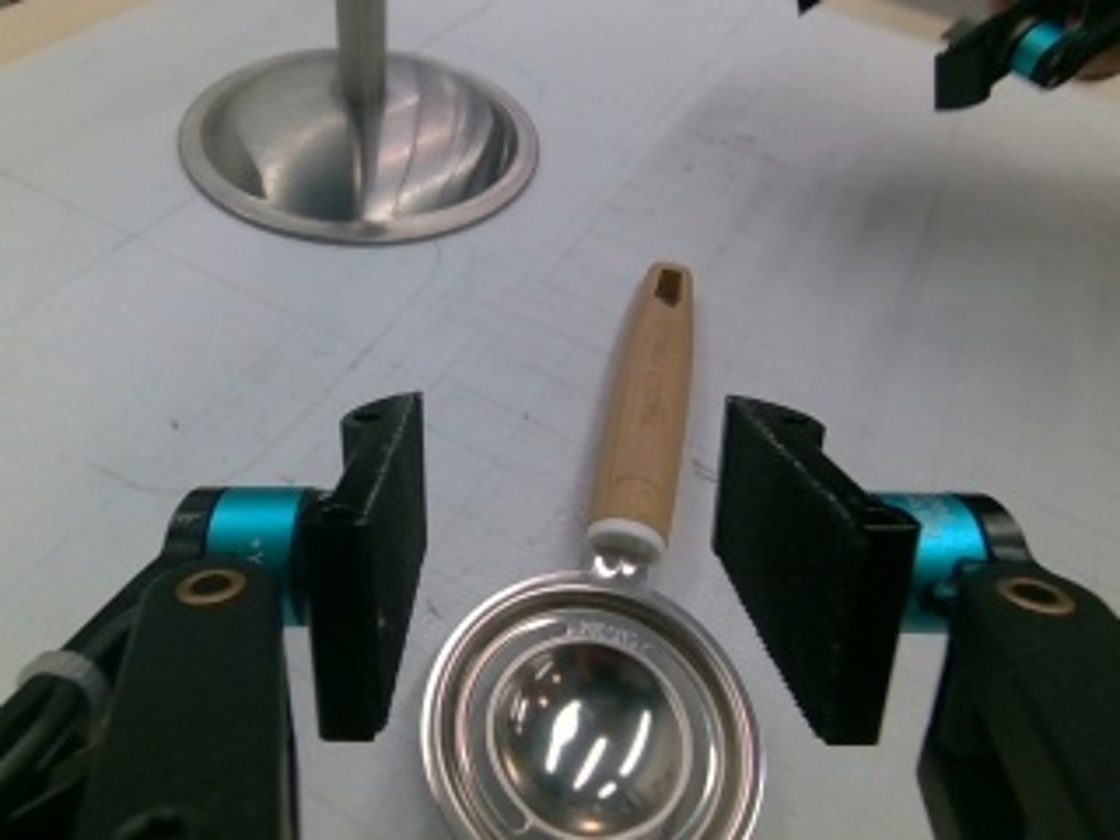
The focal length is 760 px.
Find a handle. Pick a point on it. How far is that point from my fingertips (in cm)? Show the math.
Where the fingertips would meet: pixel (565, 470), depth ≈ 11.4 cm
Handle: pixel (638, 477), depth ≈ 20.1 cm
Forward = object depth - fingertip depth = 20.1 - 11.4 = 8.7 cm
Right of the fingertips ≈ 2.7 cm
Down from the fingertips ≈ 0.8 cm
Distance = √(forward² + right² + down²) = √(8.7² + 2.7² + 0.8²) = 9.1 cm
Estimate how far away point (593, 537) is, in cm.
19.3
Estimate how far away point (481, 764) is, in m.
0.161
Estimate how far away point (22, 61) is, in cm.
33.5
